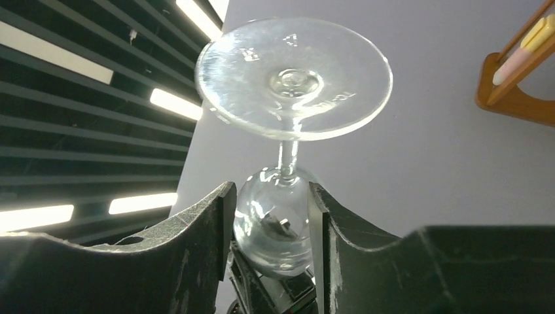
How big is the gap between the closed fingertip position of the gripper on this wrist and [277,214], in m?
0.037

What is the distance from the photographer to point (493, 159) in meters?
0.537

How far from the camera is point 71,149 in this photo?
5.624ft

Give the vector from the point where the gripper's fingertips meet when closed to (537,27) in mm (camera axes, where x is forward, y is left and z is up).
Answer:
(192, -314, 174)

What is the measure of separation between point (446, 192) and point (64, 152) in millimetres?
1982

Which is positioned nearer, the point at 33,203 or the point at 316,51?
the point at 316,51

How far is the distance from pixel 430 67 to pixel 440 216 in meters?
0.300

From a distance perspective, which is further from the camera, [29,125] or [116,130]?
[116,130]

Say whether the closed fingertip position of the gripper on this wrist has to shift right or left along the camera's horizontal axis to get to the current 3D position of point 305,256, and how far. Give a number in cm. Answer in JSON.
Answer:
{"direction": "right", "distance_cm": 2.2}

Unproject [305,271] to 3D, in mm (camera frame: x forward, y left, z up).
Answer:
(233, -19, -96)

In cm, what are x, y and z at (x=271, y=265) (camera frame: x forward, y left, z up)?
(20.6, 0.8, -8.0)

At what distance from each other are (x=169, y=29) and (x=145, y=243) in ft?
7.951

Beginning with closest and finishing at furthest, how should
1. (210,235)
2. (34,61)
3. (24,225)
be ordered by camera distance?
(210,235) < (34,61) < (24,225)

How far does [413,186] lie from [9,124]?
181.9 cm

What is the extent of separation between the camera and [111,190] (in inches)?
83.05

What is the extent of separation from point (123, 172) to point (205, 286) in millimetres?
2386

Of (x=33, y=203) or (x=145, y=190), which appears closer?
(x=33, y=203)

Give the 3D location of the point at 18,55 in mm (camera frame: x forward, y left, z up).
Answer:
(1322, 1241, 472)

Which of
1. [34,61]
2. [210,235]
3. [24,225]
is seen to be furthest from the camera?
[24,225]

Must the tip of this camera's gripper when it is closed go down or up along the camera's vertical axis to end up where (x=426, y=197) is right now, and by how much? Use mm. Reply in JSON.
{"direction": "down", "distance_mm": 67}

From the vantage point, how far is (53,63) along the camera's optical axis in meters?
1.468

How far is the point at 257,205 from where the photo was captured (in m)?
0.182

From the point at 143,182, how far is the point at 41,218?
2.605 feet

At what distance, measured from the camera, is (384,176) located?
1.945 ft

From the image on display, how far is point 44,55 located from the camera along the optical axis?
1.419 meters

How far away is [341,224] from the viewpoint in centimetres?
9.1

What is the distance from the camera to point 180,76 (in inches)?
95.51
